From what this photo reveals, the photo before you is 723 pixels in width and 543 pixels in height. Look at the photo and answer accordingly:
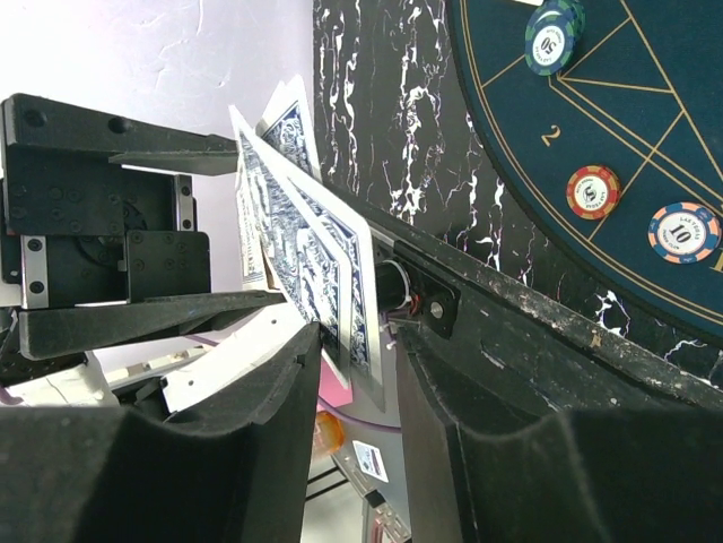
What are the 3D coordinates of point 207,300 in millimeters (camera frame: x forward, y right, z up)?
(216, -76, -12)

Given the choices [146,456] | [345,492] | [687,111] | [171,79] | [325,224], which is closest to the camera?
[146,456]

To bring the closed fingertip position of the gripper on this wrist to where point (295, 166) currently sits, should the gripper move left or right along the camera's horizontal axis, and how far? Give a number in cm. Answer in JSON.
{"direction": "left", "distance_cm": 1.8}

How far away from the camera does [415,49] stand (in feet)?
1.55

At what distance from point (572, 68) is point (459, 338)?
0.30m

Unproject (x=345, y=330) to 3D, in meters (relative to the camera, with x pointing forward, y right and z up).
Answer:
(0.121, -0.005, -0.015)

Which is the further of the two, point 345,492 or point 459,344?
point 345,492

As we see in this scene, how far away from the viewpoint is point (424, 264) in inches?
21.67

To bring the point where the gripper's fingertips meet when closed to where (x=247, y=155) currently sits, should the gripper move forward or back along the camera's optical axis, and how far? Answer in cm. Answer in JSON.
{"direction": "forward", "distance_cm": 3.9}

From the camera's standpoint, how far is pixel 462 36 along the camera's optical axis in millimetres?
410

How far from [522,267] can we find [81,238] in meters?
0.36

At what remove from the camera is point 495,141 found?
16.04 inches

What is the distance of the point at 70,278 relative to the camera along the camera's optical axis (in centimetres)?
21.6

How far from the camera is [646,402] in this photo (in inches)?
13.85

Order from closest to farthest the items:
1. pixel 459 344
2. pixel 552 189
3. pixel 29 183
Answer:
pixel 29 183 → pixel 552 189 → pixel 459 344

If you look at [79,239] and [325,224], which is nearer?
[325,224]

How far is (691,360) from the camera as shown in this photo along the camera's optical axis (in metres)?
0.31

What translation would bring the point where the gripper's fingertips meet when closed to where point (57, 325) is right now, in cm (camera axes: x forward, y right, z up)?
(4.9, -13.6, -0.2)

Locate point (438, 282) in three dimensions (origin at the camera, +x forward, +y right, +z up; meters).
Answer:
(0.526, 0.091, -0.007)

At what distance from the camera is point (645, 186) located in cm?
30.7

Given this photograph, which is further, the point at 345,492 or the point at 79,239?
the point at 345,492

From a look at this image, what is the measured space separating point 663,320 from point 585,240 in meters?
0.08

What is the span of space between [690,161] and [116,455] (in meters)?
0.35

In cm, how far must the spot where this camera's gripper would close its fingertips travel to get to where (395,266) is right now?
42.6

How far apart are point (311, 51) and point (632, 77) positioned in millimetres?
483

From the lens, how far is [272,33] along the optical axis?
65.8cm

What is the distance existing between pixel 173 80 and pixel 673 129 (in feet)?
1.97
